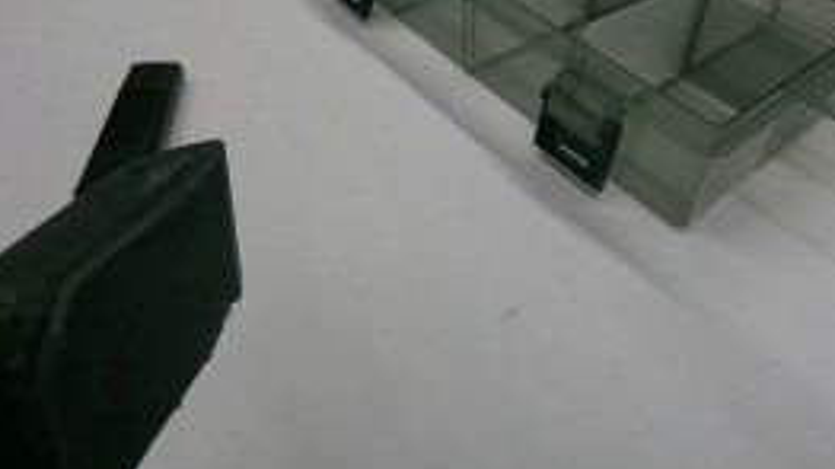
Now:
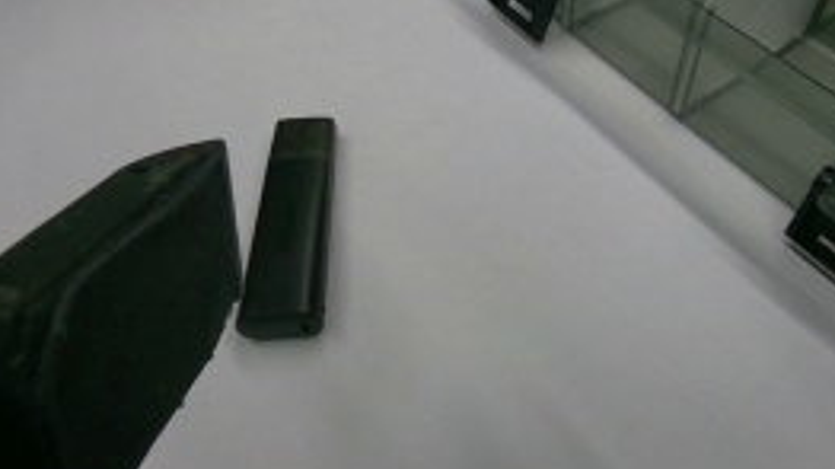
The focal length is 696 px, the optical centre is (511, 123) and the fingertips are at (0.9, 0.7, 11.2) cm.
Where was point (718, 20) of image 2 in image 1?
out of view
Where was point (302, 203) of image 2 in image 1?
[141, 124]
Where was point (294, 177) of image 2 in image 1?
[139, 105]
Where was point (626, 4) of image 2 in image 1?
out of view
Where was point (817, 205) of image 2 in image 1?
[548, 113]
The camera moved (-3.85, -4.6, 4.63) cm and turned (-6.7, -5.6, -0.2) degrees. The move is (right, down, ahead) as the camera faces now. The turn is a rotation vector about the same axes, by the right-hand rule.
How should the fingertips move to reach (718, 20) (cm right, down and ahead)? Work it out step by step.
Same point in image 1: out of view, so can't triangulate
Depth by eye: about 16.7 cm
Right of the camera = (x - centre x) * depth / focal length = (718 - 511) * 16.7 / 696 = 5.0 cm
Down from the camera = (y - centre y) * depth / focal length = (20 - 123) * 16.7 / 696 = -2.5 cm
Offset = (right, down, depth) - fingertips = (5.0, -2.5, 16.7) - (0.9, 0.7, 11.2) = (4.1, -3.2, 5.5) cm
If I closed now, would that point be between the fingertips? no
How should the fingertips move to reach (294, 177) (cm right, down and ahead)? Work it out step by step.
Same point in image 1: (139, 105)
Lens distortion: small
With the camera's turn undone = (139, 105) rotated by (6.7, 5.6, 0.2) degrees = (220, 24)
Shift in y = 24 - 177 = -153 px
Pixels from centre = 24 - 123 = -99 px
Depth = (focal length * move down - pixels from centre * move ahead) / shift = (696 * (-4.6) - (-99) * 4.63) / (-153) = (-3201.6 - (-458.37)) / (-153) = -2743.23 / (-153) = 17.9 cm
Right of the camera = (x - centre x) * depth / focal length = (294 - 511) * 17.9 / 696 = -5.6 cm
Down from the camera = (y - centre y) * depth / focal length = (177 - 123) * 17.9 / 696 = 1.4 cm
Offset = (right, down, depth) - fingertips = (-5.6, 1.4, 17.9) - (0.9, 0.7, 11.2) = (-6.5, 0.7, 6.7) cm
If I closed now, would that point be between the fingertips? no
